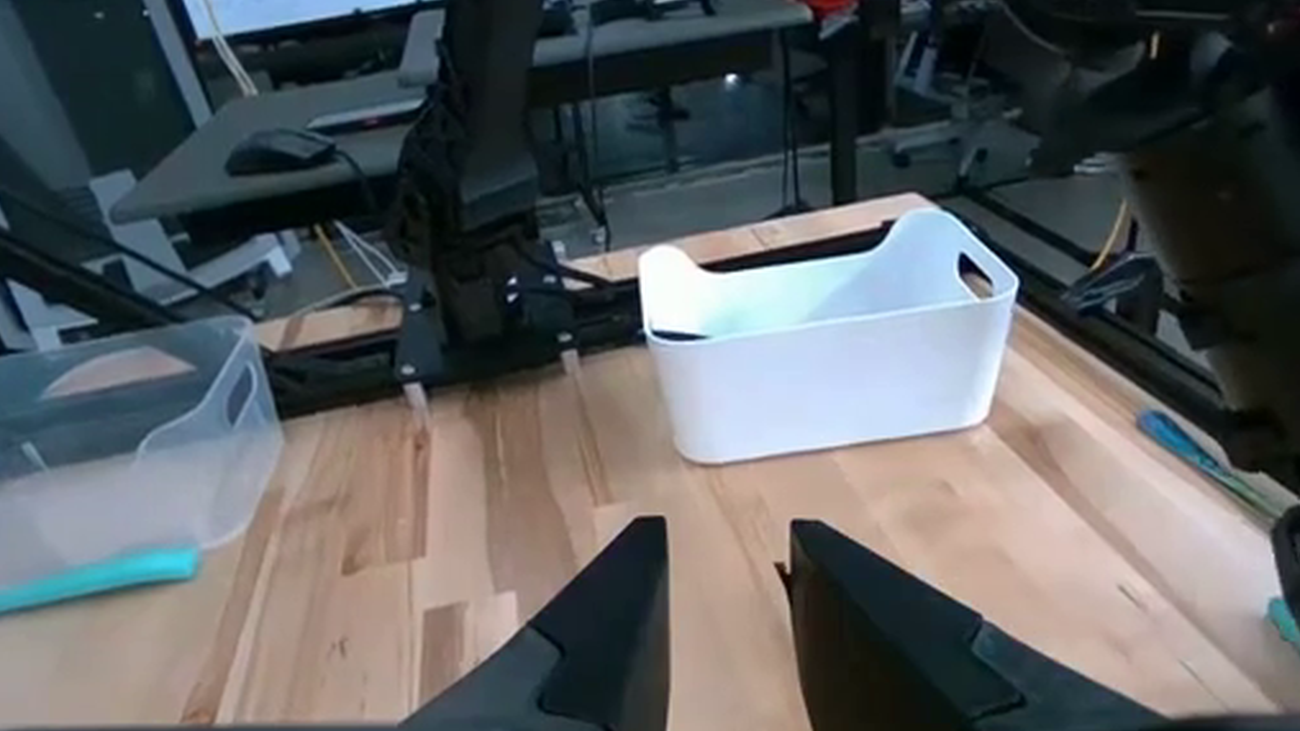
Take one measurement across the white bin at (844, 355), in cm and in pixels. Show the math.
Physical size ~ 18.4 cm
Edges: (654, 360), (1012, 309)
Size in the image = sqrt((1012 - 654)**2 + (360 - 309)**2) = 362 px
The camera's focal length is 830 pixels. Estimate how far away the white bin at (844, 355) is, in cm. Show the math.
Depth = focal length * physical size / size in the image = 830 * 18.4 / 362 = 42.2 cm
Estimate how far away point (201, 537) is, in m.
0.448
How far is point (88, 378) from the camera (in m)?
0.531
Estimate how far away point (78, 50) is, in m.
1.561
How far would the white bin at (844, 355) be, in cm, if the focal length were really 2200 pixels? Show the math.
Depth = focal length * physical size / size in the image = 2200 * 18.4 / 362 = 111.8 cm
